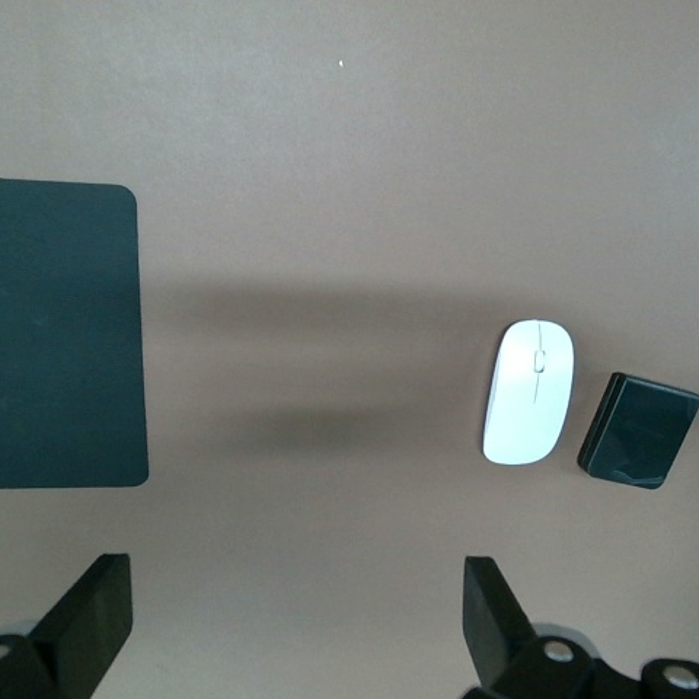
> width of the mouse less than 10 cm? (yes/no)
yes
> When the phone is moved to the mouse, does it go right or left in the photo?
left
